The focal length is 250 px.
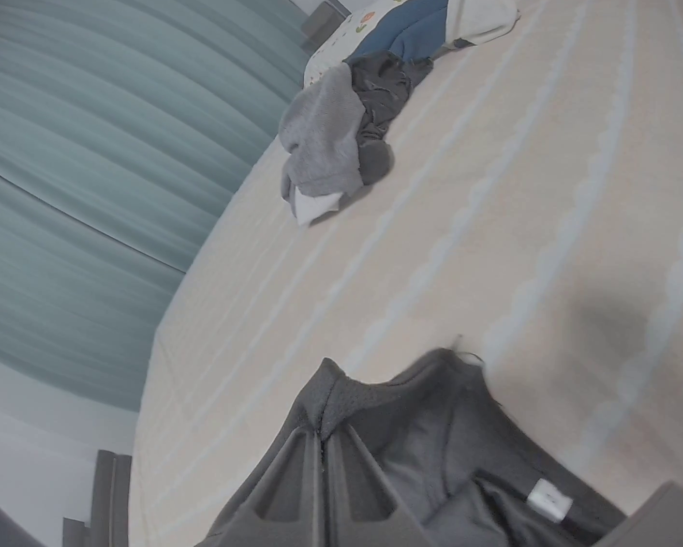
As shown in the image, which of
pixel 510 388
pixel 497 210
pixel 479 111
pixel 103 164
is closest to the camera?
pixel 510 388

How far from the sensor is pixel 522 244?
0.15 metres

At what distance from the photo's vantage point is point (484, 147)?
0.21 meters

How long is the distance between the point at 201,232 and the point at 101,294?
2.753 ft

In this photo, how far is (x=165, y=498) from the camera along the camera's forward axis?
0.31 meters

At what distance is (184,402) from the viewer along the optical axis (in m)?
0.43

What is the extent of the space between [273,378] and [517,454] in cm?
24.1

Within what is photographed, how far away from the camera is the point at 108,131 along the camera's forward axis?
0.89 metres

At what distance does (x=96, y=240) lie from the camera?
42.58 inches

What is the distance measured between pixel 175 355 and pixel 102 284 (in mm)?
1191

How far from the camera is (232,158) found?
1.28 m

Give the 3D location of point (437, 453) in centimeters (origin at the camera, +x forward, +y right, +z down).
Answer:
(11.9, 5.8, 10.1)

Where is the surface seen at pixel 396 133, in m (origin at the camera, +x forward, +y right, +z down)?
(0.324, 0.079, -0.193)

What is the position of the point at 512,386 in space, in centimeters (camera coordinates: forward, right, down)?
(11.8, 9.8, 6.1)

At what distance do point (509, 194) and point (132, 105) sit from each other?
5.346 feet

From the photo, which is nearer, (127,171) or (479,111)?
(479,111)

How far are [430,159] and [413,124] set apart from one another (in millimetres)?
92

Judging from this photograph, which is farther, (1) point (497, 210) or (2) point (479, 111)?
(2) point (479, 111)

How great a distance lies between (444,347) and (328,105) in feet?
0.97

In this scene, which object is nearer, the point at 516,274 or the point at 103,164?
the point at 516,274

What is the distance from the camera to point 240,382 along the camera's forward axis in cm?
30.9

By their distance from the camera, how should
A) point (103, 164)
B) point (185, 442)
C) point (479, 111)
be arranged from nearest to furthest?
point (479, 111) < point (185, 442) < point (103, 164)

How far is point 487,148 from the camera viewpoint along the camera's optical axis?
20.5 centimetres
